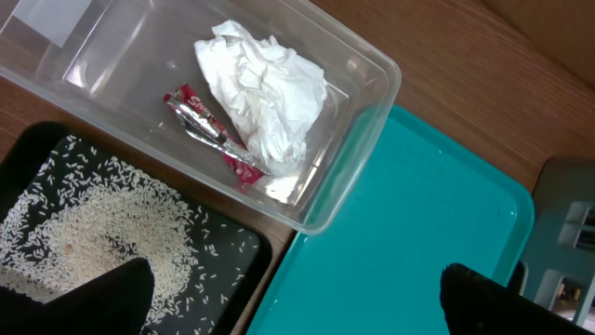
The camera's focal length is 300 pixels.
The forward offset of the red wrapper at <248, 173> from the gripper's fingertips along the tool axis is 0.233 metres.
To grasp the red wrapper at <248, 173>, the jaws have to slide left.
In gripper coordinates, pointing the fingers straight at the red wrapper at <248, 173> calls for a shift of 0.057 metres to the left and 0.083 metres down.
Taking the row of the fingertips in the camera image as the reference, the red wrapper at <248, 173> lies above it.
